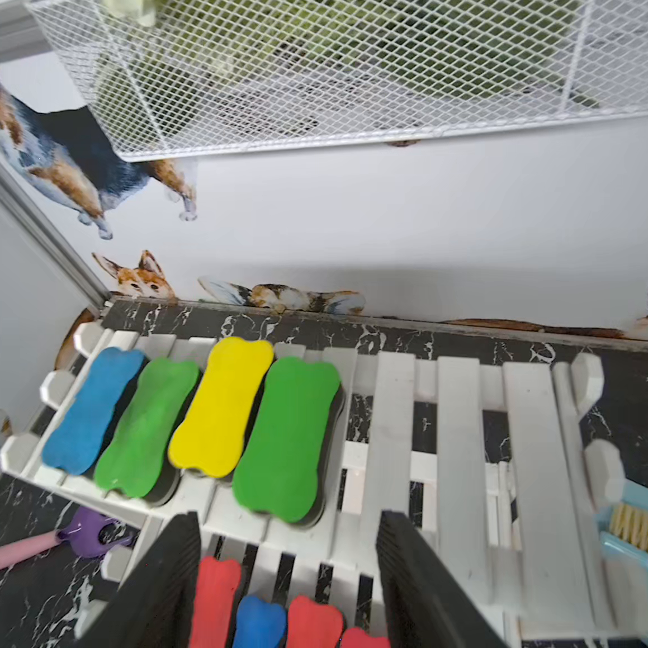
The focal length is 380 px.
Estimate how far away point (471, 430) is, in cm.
17.5
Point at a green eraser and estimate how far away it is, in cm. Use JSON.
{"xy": [146, 427], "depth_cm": 19.7}
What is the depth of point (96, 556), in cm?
47.0
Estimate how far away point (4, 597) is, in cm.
46.9
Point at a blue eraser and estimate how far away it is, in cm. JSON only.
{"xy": [94, 410], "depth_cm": 21.3}
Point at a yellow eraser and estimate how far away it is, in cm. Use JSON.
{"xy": [220, 408], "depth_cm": 19.3}
